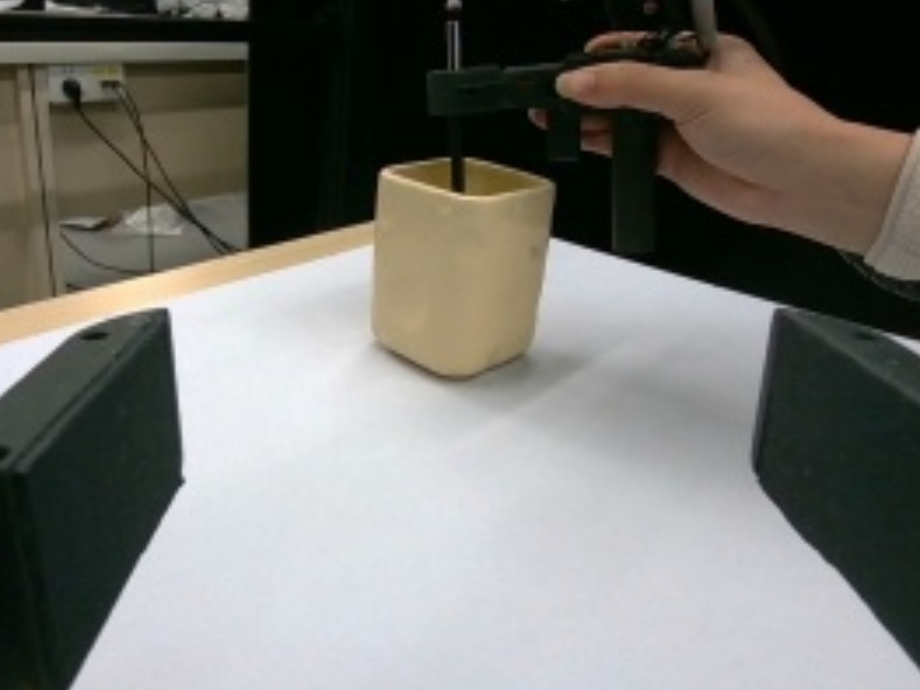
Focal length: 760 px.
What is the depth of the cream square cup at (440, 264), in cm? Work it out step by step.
Actual size ~ 9.4 cm
Edges: (376, 257), (539, 277)
Size in pixels = sqrt((539 - 376)**2 + (277 - 257)**2) = 164 px
Depth = focal length * actual size / size in pixels = 760 * 9.4 / 164 = 43.6 cm
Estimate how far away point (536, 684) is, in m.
0.25
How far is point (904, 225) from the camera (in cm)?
34.2
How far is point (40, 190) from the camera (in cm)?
162.2
